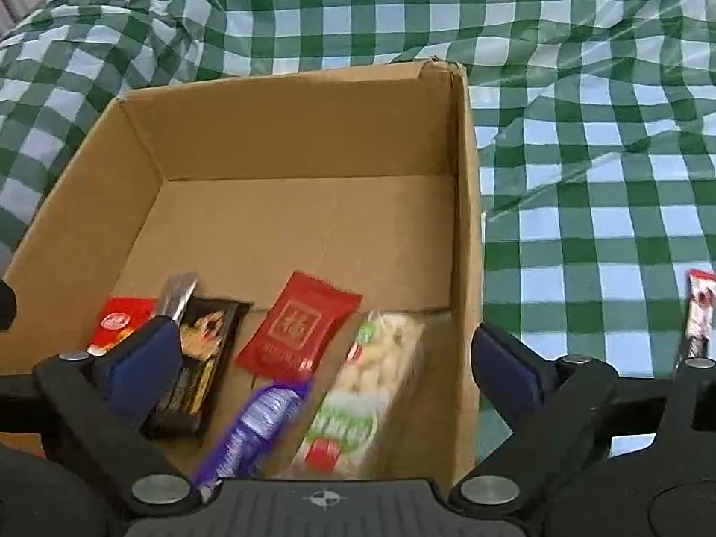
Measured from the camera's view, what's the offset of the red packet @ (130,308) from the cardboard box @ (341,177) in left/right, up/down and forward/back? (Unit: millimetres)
left 159 mm, then down 99 mm, then back 65 mm
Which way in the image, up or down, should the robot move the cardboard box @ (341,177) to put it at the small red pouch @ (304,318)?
down
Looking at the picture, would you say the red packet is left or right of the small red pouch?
left
